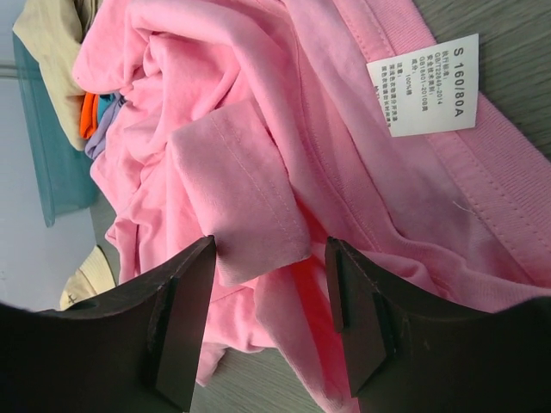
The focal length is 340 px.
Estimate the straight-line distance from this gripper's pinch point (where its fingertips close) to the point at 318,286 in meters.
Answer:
0.030

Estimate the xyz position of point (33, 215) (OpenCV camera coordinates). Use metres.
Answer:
(-0.529, 0.020, 0.724)

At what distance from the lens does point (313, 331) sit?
0.470ft

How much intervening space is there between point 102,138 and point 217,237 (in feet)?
1.239

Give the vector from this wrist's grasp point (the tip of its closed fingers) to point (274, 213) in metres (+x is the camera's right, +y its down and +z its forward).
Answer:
(0.002, -0.015, 0.000)

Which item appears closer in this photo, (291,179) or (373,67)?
(373,67)

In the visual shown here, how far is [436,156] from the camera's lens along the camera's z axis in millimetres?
125

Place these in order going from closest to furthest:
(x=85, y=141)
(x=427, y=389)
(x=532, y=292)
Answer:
(x=427, y=389), (x=532, y=292), (x=85, y=141)

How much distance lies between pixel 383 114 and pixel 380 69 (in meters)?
0.017

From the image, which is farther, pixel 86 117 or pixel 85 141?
pixel 85 141

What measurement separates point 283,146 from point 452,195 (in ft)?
0.235

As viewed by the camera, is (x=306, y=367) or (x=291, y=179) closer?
(x=306, y=367)

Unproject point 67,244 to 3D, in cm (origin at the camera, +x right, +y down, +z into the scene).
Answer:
(-47.3, 8.7, 75.6)

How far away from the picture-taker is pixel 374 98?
13.7 cm

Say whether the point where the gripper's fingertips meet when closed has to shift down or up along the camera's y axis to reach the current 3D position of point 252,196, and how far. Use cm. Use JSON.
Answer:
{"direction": "up", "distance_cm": 2.2}

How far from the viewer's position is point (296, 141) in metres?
0.151

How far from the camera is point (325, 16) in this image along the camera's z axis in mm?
137

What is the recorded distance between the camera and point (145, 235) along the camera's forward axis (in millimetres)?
411

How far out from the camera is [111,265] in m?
0.639

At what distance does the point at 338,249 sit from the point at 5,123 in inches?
33.76

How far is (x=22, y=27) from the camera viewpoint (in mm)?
456

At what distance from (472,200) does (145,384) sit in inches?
4.29

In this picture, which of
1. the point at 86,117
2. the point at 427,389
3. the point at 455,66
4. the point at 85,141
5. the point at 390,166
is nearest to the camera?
the point at 427,389

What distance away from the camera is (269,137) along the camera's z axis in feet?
0.531

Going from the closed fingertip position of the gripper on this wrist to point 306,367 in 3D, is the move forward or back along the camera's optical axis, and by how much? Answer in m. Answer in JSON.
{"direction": "back", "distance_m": 0.020}

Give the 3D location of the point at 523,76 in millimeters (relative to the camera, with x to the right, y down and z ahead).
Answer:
(77, -41, 104)
